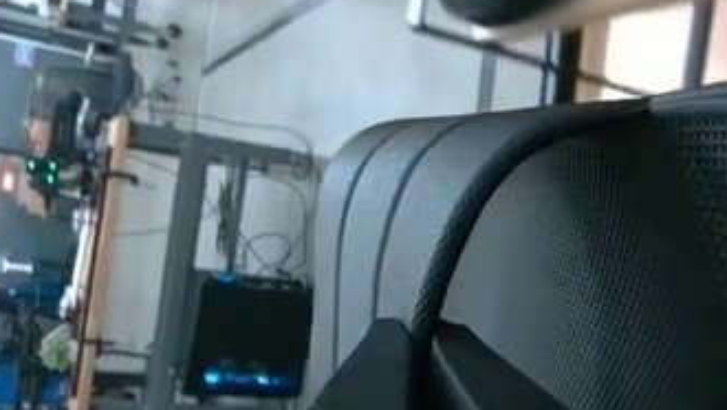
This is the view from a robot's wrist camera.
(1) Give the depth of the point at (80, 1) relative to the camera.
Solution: Depth: 420.1 centimetres.
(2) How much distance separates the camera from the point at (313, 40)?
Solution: Estimated at 338.4 centimetres.
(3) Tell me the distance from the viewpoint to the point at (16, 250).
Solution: 399.4 centimetres, roughly.
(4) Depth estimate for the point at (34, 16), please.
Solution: Looks like 410.1 centimetres.
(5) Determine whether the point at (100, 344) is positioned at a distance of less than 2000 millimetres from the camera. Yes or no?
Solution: no
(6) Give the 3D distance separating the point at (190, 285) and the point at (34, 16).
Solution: Roughly 211.0 centimetres in a straight line.
